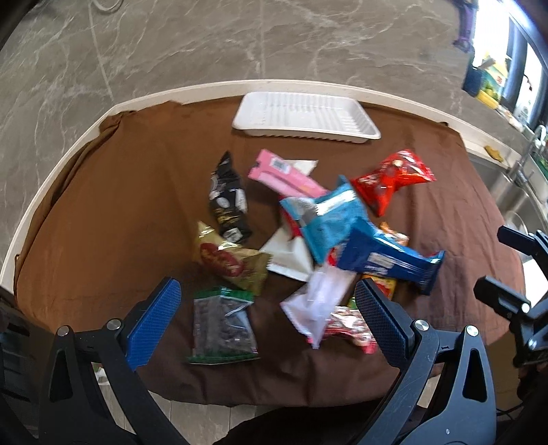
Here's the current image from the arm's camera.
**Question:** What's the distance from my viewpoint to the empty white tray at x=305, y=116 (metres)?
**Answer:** 0.390 m

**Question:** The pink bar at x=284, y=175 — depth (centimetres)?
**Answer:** 23.2 cm

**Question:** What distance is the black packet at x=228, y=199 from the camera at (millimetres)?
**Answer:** 215 mm

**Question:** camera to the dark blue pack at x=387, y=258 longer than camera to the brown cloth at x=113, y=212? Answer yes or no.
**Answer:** no

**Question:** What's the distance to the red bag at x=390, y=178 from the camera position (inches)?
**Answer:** 9.3 in

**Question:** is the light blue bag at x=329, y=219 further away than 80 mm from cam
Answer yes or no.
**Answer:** yes

